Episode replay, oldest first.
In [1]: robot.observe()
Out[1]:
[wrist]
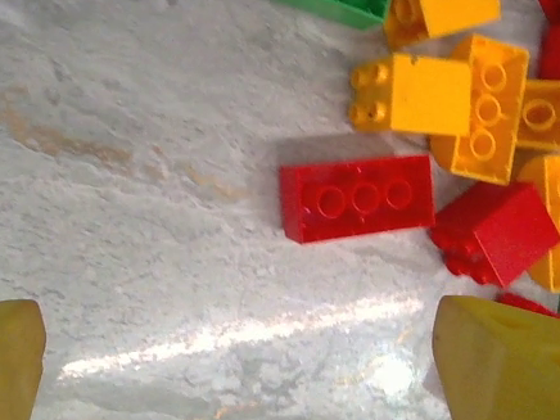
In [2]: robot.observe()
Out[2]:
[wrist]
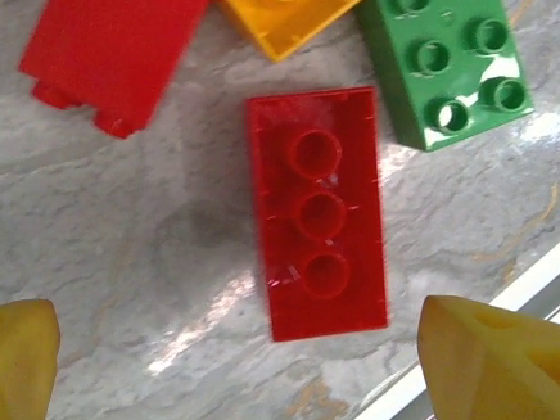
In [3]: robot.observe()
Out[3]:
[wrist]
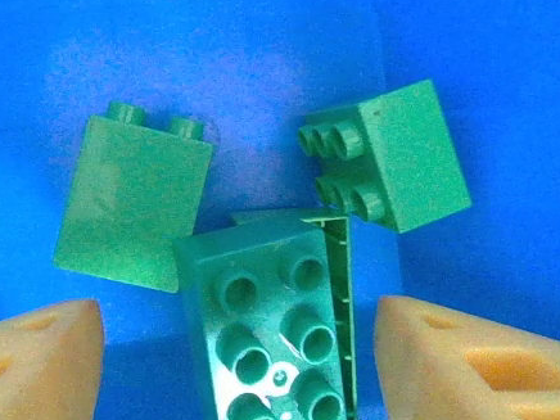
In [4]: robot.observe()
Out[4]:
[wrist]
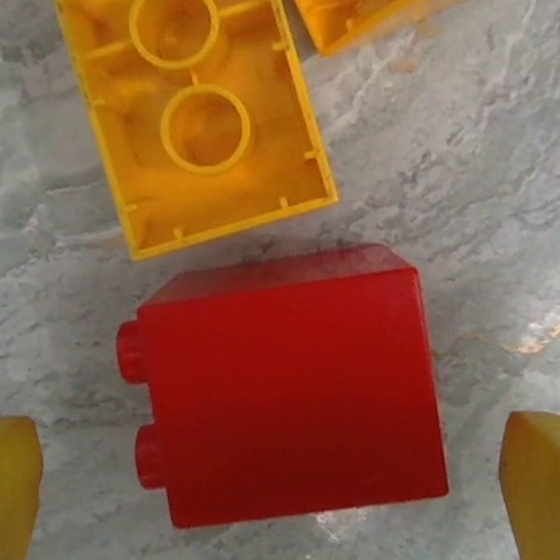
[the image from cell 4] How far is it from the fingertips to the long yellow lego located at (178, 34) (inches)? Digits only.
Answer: 2.6
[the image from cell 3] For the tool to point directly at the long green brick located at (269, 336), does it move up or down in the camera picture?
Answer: down
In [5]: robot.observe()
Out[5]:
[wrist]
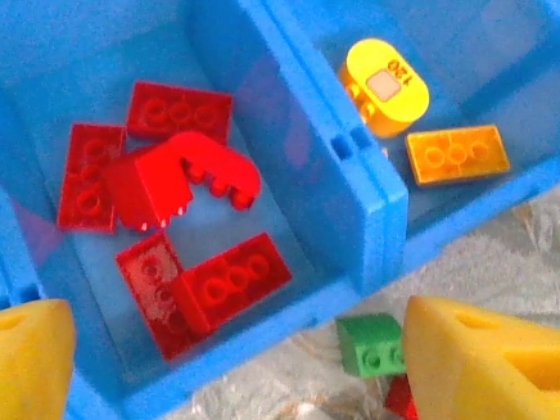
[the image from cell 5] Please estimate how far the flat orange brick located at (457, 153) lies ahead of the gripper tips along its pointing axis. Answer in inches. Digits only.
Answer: 8.9
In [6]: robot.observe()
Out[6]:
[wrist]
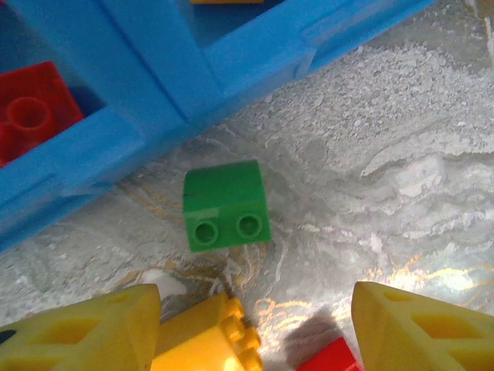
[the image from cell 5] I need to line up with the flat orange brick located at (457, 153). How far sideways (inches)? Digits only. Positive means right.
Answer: 5.7
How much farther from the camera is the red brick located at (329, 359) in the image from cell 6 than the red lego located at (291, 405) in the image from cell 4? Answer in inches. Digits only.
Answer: 1.8
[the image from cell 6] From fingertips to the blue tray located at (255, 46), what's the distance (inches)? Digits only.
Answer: 2.9
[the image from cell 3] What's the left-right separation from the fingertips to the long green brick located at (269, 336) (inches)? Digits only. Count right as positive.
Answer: 0.3
